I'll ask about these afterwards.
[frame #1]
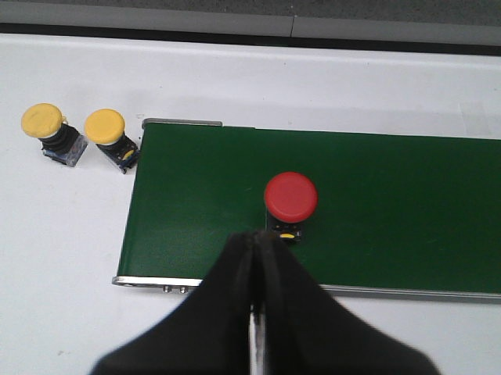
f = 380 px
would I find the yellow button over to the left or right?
Left
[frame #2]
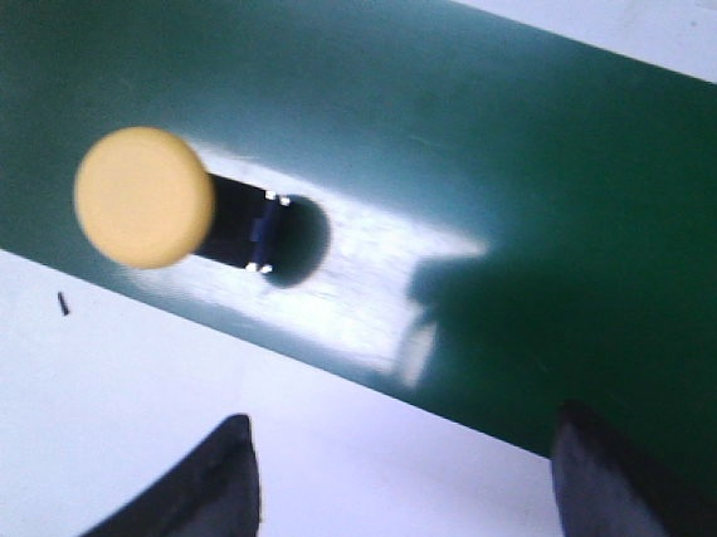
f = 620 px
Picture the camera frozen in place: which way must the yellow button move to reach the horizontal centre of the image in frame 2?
Right
